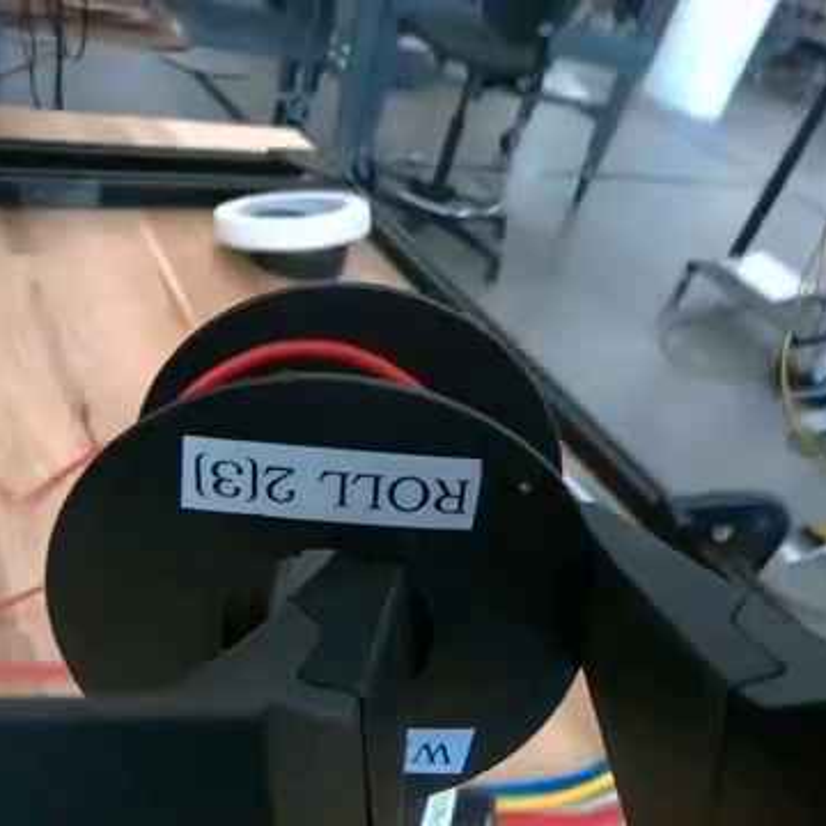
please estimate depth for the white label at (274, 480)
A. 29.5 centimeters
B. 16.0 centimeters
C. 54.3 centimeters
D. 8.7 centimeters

D.

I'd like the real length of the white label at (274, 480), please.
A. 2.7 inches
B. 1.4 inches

B.

